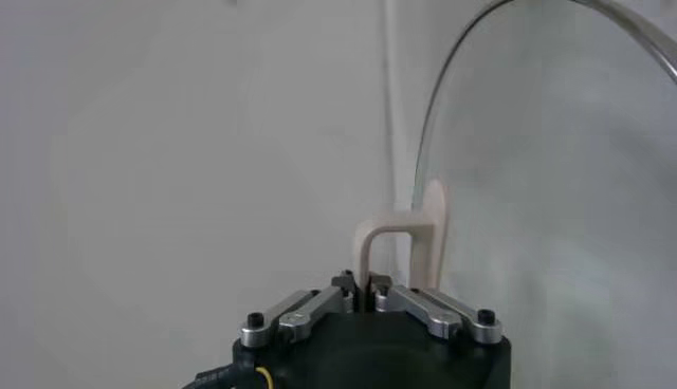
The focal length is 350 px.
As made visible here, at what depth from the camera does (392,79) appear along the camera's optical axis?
0.50 metres

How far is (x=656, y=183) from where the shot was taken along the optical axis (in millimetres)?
150

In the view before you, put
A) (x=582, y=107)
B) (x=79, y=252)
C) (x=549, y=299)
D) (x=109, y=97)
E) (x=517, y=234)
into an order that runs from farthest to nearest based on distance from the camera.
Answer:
(x=79, y=252)
(x=109, y=97)
(x=517, y=234)
(x=549, y=299)
(x=582, y=107)

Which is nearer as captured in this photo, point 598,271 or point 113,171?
point 598,271

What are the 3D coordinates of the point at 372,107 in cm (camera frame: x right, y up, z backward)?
(4.9, 14.2, -54.6)

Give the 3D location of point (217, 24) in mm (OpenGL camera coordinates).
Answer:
(-176, 244, -488)

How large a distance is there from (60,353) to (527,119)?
0.79 m

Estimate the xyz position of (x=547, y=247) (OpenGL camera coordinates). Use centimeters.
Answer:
(13.2, -3.2, -22.2)

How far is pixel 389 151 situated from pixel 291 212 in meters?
0.19

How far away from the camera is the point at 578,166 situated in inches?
7.48

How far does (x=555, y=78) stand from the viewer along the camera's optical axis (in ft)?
0.65

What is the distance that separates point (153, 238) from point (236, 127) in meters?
0.23

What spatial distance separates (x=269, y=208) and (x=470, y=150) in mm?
359

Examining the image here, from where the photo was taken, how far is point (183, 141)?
52.6 cm

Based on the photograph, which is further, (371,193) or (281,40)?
(371,193)

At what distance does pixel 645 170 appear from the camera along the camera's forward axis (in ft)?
0.50

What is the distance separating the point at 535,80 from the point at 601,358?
0.543 ft

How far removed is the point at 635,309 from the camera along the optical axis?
16.7cm

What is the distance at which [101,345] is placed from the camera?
0.60 m

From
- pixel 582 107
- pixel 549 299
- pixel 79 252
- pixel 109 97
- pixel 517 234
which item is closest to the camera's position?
pixel 582 107

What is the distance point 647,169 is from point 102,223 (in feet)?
2.13

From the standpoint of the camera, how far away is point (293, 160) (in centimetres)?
55.4

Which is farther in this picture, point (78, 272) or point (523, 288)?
point (78, 272)
